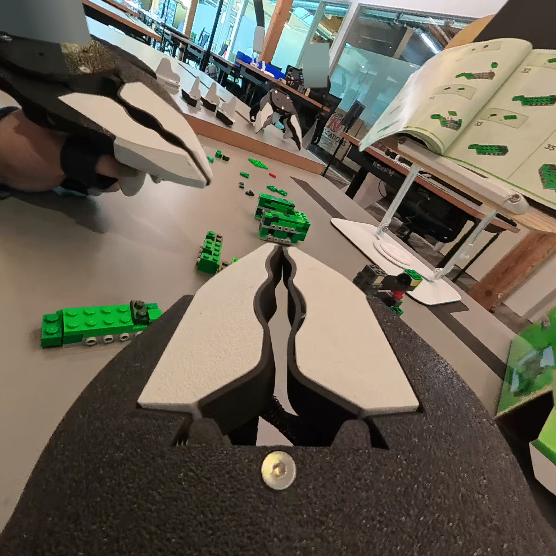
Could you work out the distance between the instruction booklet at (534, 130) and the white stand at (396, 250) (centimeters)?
They're about 23.8cm apart.

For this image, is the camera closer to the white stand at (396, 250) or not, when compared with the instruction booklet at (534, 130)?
nope

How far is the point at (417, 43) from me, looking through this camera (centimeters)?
Estimated at 404.1cm.

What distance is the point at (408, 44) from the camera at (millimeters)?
Close to 4140mm.

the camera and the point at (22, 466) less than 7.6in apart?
yep

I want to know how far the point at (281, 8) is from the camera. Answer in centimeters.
Maybe 427.6cm.

